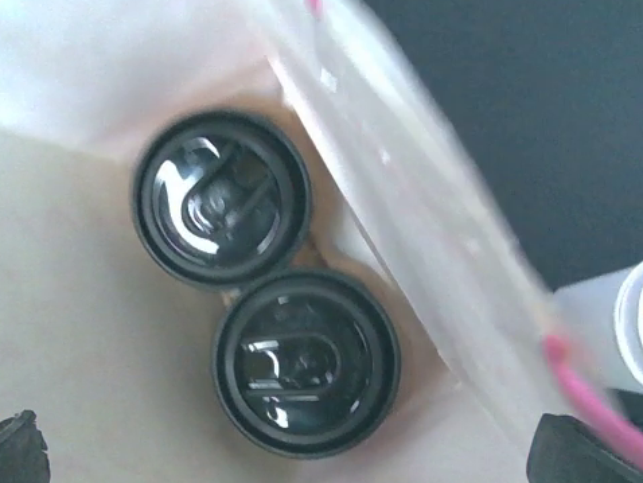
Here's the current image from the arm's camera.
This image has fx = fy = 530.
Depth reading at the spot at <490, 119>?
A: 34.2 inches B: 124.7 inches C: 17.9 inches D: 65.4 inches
C
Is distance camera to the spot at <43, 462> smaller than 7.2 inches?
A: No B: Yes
B
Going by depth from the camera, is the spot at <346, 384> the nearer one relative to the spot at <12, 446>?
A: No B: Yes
A
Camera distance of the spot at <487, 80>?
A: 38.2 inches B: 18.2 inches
B
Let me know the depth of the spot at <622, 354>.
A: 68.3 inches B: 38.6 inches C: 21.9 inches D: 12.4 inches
D
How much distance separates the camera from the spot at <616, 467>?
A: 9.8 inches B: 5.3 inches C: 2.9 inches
C
